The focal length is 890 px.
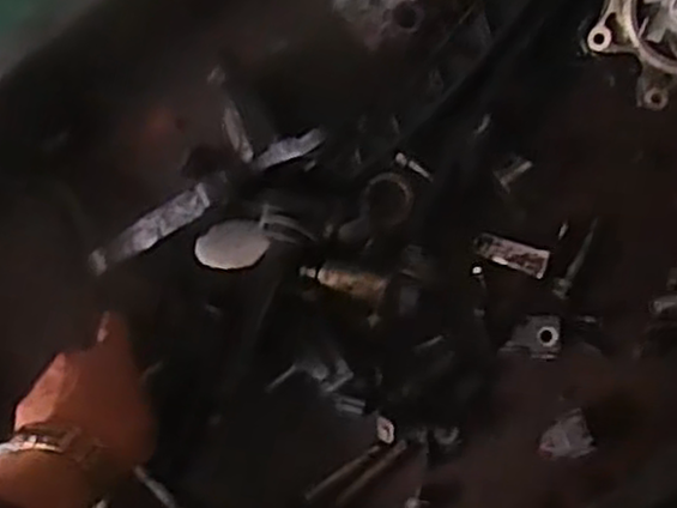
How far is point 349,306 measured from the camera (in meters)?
0.593

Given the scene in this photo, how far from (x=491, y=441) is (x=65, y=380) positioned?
0.264 m

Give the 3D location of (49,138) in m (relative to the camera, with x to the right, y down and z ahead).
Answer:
(-0.190, -0.076, 0.627)

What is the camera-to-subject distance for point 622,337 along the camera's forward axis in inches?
22.03

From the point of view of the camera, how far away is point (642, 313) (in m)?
0.561

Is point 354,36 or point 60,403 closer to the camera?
point 60,403

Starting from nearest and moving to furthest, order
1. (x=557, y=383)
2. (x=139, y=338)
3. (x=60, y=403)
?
(x=60, y=403)
(x=557, y=383)
(x=139, y=338)

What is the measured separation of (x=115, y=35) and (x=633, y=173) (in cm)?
34.4

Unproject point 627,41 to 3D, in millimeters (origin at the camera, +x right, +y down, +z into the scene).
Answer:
(176, -129, 531)

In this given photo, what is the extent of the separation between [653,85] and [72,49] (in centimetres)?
36.2

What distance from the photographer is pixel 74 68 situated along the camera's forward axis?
0.601 m

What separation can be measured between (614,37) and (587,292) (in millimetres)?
161

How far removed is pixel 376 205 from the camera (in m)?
0.599

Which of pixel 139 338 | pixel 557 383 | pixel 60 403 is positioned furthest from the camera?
pixel 139 338

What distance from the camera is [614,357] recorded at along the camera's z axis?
1.829ft

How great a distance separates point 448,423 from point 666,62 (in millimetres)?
262

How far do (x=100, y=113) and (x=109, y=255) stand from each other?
4.08 inches

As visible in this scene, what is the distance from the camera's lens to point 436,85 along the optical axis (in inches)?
22.67

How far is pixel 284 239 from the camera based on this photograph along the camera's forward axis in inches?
23.40

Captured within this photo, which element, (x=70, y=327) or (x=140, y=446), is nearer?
(x=140, y=446)

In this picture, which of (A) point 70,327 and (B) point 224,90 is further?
(A) point 70,327

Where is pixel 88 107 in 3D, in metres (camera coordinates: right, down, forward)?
(-0.167, -0.098, 0.633)

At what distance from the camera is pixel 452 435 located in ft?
1.853
